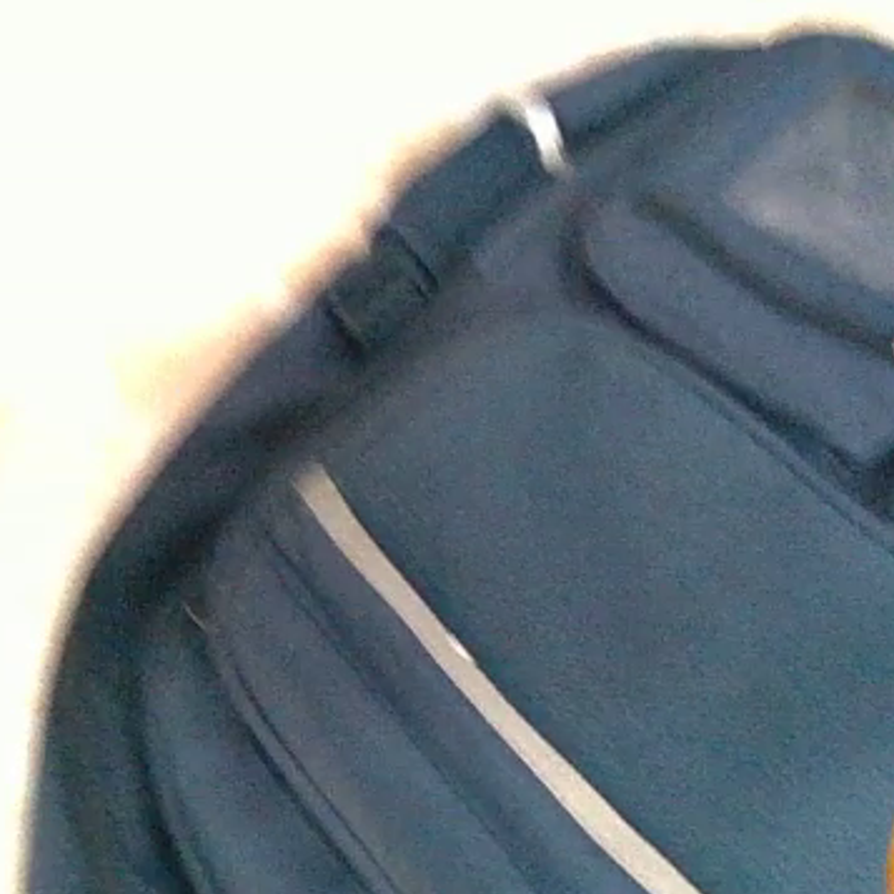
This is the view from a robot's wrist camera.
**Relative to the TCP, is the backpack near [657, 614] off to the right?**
yes

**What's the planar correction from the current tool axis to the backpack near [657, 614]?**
6.5 cm right, then 6.8 cm down

